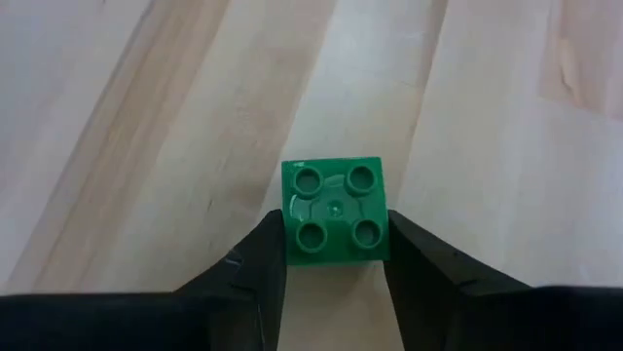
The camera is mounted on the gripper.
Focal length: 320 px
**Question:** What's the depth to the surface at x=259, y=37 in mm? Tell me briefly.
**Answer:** 131 mm, roughly.

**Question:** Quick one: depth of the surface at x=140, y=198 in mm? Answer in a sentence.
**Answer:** It's 113 mm away.

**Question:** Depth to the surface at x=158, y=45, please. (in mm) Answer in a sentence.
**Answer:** I'd estimate 129 mm.

